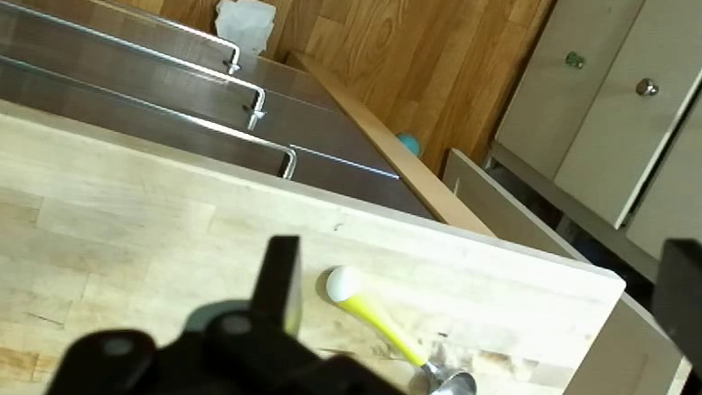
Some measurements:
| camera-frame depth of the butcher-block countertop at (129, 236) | 439 millimetres |
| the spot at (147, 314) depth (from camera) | 468 millimetres |
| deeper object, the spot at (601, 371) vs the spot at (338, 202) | the spot at (601, 371) |
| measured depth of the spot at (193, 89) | 699 millimetres |
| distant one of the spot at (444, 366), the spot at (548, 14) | the spot at (548, 14) |
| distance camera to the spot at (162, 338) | 477 millimetres |
